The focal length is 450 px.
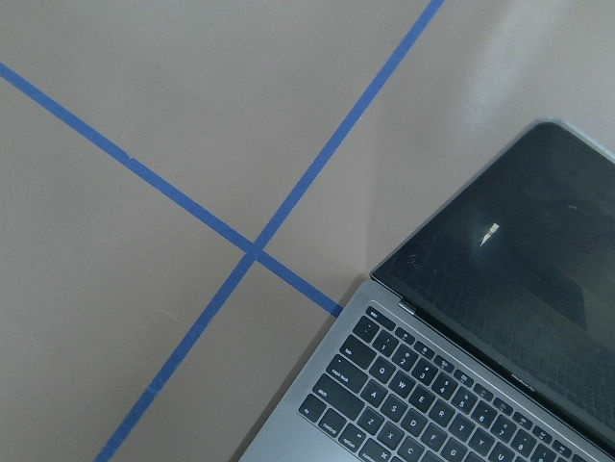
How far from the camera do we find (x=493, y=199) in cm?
23.9

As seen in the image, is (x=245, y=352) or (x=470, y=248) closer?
(x=470, y=248)

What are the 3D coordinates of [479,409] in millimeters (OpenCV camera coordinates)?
(139, 142, 359)

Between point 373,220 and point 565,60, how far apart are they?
234 mm

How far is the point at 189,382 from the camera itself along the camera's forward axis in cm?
36.1

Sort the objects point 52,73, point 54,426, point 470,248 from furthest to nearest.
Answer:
point 52,73, point 54,426, point 470,248

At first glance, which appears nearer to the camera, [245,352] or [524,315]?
[524,315]

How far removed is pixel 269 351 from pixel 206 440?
8.5 centimetres

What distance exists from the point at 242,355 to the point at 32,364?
17.0 centimetres

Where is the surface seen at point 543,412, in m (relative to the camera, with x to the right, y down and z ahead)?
(0.191, 0.146, 0.361)

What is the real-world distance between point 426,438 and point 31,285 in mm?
345

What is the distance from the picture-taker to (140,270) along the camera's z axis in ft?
1.220

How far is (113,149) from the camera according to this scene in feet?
1.263

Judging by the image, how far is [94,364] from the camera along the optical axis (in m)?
0.361

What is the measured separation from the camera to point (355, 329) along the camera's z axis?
0.364 metres

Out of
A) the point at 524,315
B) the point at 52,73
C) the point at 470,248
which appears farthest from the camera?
the point at 52,73

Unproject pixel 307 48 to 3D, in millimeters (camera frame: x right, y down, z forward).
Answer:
(-1, -166, 402)

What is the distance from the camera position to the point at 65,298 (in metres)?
0.367

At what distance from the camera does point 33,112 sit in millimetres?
388

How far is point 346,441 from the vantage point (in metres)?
0.352

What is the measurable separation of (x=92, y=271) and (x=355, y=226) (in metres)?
0.223

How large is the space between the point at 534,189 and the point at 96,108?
0.353m

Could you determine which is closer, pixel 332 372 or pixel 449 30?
pixel 332 372
